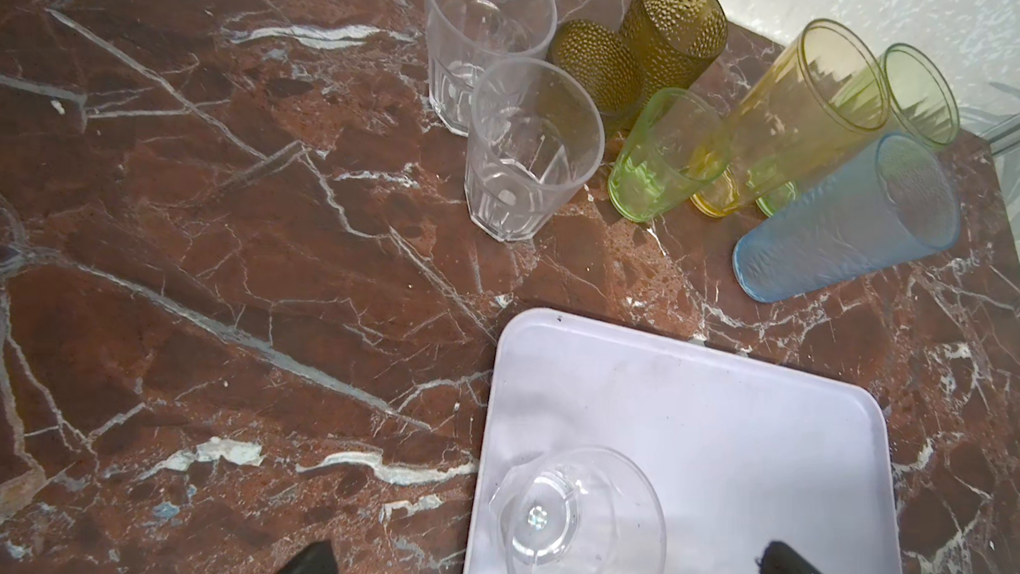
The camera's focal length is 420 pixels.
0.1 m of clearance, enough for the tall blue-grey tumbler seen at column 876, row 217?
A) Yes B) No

A)

